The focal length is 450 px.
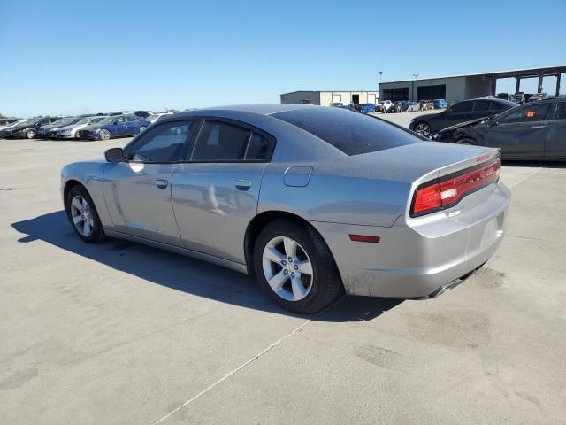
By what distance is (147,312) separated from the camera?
3482 millimetres

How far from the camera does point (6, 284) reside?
4.20 m

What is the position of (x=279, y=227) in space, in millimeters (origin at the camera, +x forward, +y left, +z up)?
(3188, 28, -110)

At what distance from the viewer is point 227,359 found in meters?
2.79

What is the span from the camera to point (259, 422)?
225 cm

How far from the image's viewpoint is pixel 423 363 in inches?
104

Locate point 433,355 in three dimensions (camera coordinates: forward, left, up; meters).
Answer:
(2.73, -0.92, -0.87)

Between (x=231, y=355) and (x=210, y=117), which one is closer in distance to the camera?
(x=231, y=355)

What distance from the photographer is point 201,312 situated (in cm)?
343

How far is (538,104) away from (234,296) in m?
8.29

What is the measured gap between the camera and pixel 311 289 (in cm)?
314

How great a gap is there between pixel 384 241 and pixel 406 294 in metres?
0.39

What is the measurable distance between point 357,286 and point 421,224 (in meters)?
0.60

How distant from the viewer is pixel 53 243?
544 centimetres

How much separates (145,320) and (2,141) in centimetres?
3166

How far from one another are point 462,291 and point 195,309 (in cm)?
211

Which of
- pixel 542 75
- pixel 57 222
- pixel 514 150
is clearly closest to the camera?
pixel 57 222

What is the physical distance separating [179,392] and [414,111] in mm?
61960

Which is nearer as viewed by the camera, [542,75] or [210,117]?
[210,117]

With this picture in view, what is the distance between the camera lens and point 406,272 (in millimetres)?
2723

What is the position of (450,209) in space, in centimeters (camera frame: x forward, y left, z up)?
(280, -105, 2)

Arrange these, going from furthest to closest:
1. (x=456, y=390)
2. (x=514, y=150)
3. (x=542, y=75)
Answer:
(x=542, y=75) > (x=514, y=150) > (x=456, y=390)

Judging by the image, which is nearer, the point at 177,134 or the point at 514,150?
the point at 177,134
